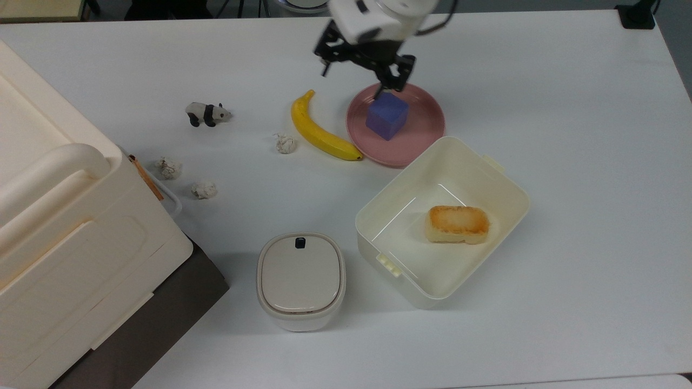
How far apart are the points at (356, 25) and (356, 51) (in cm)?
11.9
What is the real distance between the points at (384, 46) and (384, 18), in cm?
6.5
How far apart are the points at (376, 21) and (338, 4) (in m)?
0.05
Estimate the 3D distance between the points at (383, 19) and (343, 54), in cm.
13.8
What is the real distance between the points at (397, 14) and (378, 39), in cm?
6.0
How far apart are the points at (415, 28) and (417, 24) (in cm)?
1.0
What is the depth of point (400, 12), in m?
0.58
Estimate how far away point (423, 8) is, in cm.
58.3
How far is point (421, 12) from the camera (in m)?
0.59
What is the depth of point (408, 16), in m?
0.59
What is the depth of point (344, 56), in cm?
71.5
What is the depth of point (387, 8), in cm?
58.2
